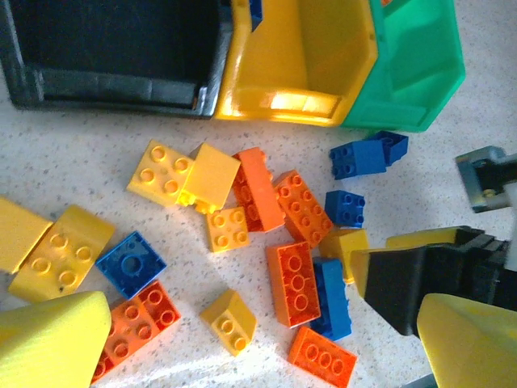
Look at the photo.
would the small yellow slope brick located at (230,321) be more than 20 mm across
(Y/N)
Y

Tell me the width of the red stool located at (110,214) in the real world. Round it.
No red stool in view, so I can't say.

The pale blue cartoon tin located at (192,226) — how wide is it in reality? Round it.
I can't find the pale blue cartoon tin in this picture.

